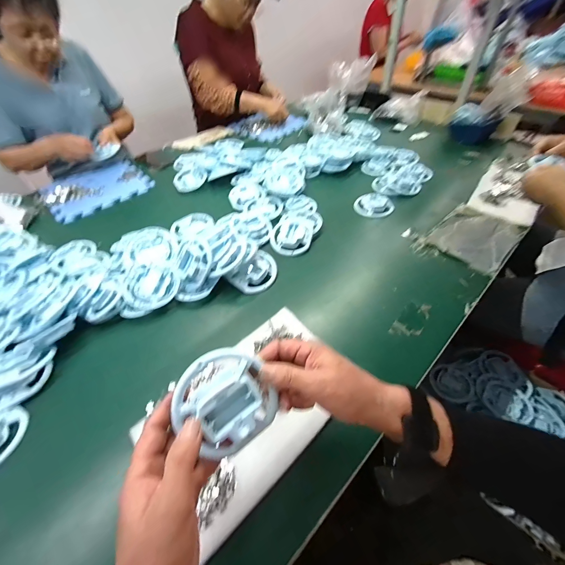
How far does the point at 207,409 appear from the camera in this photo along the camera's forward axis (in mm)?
249

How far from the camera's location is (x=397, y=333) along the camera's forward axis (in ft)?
1.583

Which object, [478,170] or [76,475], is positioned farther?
[478,170]

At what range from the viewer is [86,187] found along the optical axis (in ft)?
2.924

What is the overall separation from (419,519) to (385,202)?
72.0cm

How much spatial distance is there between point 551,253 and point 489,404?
41.5 centimetres

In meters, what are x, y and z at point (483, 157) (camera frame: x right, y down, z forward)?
(0.708, -0.443, 0.943)

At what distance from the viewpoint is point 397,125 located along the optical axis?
1.187 metres

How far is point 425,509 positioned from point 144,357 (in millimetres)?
607

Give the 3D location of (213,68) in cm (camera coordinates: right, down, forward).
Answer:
(-30.1, -92.8, 116.0)

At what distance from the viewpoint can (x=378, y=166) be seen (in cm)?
90.7

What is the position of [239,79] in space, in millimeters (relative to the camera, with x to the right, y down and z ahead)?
(-197, -929, 1221)

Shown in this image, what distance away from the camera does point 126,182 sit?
910 mm

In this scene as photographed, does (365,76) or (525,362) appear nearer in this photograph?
(525,362)

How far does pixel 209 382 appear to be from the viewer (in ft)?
0.879

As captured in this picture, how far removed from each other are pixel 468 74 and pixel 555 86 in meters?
0.598

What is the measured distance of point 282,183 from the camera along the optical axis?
78.0 cm

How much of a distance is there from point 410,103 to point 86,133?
1.357 meters

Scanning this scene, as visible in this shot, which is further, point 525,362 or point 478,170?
point 478,170

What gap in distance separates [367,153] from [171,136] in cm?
104.7

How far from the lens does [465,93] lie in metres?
1.039

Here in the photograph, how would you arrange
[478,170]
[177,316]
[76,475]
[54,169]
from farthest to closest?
[54,169]
[478,170]
[177,316]
[76,475]

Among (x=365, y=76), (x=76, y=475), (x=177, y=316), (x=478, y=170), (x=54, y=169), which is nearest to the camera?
(x=76, y=475)
